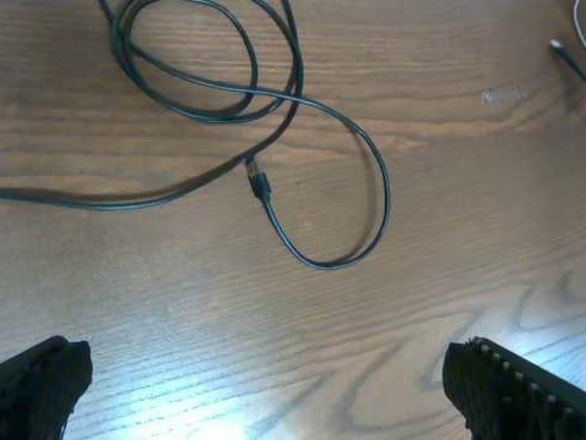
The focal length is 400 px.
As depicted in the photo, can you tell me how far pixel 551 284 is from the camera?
484 mm

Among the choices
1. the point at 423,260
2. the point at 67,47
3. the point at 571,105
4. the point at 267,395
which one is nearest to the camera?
the point at 67,47

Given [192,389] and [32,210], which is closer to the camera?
[32,210]

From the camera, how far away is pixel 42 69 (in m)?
0.26

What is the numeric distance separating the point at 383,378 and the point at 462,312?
115 millimetres

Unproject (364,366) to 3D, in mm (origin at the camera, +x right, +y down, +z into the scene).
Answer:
(63, 130, 356)

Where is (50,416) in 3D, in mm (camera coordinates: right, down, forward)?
(-50, 40, 77)

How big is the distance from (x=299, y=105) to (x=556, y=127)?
1.210 feet

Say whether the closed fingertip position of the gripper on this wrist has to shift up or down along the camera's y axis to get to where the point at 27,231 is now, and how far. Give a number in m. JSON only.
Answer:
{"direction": "up", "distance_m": 0.026}

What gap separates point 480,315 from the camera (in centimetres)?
42.7

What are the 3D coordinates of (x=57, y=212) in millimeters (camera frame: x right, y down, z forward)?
(-160, -5, 259)

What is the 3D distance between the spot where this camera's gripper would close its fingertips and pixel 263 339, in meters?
0.23

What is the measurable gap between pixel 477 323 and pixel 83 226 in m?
0.39

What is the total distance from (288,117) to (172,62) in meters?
0.10

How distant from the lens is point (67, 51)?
272 millimetres

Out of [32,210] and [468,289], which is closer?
[32,210]

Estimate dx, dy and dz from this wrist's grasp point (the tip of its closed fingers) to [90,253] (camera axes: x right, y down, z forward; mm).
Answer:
(-133, -11, 171)

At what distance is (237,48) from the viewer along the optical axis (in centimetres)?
33.2

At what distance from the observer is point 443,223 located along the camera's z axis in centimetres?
41.6

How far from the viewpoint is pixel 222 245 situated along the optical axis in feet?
1.01

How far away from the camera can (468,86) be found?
0.45m

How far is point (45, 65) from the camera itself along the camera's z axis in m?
0.26

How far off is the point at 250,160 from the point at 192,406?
19.3 centimetres

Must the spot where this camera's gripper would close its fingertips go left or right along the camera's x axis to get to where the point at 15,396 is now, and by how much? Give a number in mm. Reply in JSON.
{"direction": "left", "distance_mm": 42}

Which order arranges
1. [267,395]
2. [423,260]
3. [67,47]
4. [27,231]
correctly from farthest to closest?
[423,260]
[267,395]
[67,47]
[27,231]

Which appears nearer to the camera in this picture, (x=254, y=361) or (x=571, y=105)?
(x=254, y=361)

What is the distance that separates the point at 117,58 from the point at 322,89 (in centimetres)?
17.7
